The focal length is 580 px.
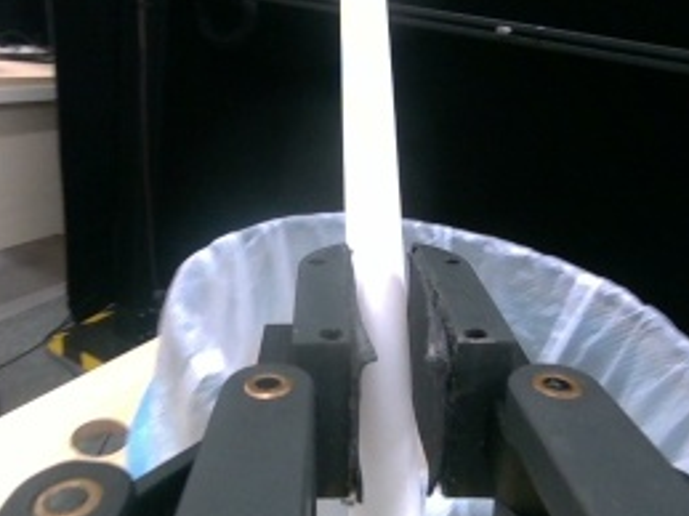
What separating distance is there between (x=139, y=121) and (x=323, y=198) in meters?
0.531

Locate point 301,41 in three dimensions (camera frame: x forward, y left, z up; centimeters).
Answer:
(143.2, 10.7, 53.9)

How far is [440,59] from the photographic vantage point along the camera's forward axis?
1.271 metres

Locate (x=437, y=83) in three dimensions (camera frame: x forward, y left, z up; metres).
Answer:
(1.290, -0.206, 0.387)

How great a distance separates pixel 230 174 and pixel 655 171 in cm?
106.3

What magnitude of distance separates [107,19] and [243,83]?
0.362 metres

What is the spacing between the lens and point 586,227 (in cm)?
123.6

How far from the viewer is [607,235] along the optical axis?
1.222 metres

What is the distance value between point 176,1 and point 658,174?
1.256 metres

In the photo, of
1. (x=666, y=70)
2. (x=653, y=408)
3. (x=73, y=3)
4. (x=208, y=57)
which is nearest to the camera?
(x=653, y=408)

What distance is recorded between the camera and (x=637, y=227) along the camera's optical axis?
1.194m

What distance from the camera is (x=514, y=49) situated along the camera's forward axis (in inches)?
47.16

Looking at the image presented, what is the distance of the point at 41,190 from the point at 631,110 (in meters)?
1.666

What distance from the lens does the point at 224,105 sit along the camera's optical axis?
1588mm

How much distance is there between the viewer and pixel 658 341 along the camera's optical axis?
28.3 cm

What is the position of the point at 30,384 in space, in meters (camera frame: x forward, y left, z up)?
(1.538, 0.856, -0.345)

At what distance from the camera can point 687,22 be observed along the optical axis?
106.2cm

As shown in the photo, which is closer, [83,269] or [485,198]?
[485,198]

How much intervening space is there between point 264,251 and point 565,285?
0.172 metres

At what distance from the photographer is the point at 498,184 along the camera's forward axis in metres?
1.294

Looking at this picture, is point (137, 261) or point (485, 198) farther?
point (137, 261)

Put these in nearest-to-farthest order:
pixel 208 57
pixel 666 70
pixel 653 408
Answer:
pixel 653 408 → pixel 666 70 → pixel 208 57

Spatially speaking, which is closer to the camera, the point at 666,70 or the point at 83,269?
the point at 666,70
